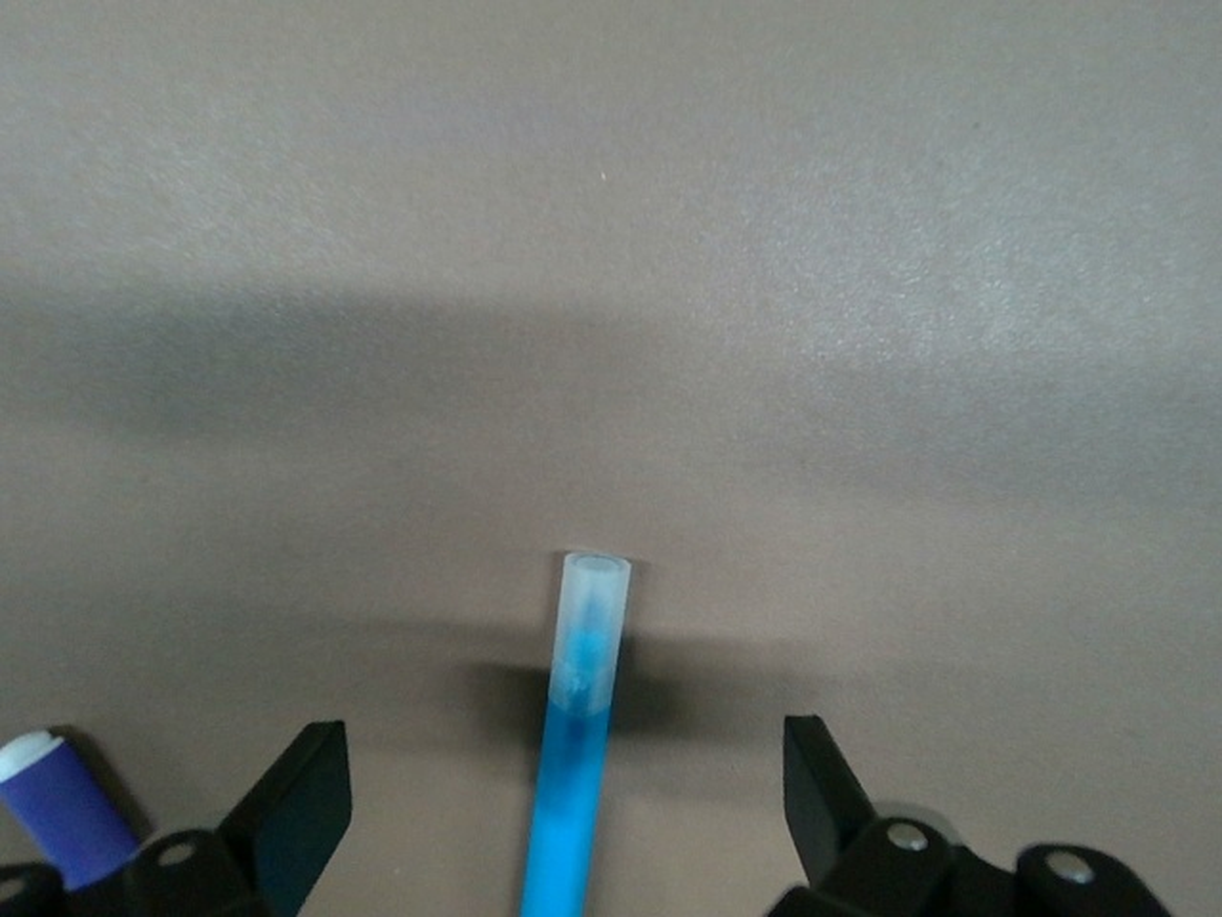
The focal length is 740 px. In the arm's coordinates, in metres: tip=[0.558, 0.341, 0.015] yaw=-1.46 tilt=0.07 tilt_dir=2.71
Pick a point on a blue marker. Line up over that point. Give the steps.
Blue marker: pixel (583, 658)
Spot straight below the gripper: (570, 709)
Offset right in the image ≈ 0.003 m
Offset up in the image ≈ 0.013 m
Image right, in the arm's axes = (cos(yaw), sin(yaw)) = (cos(-1.46), sin(-1.46)) = (0.111, -0.994)
Image up, in the arm's axes = (-sin(yaw), cos(yaw)) = (0.994, 0.111)
Move = offset right × image right + offset up × image up = 0.003 × (0.111, -0.994) + 0.013 × (0.994, 0.111) = (0.013, -0.002) m
New position = tip + move = (0.558, 0.341) + (0.013, -0.002) = (0.571, 0.339) m
Distance to move = √(0.013² + (-0.002)²) = 0.013 m
Lined up before moving (within 0.02 m)? 0.013 < 0.02, so yes
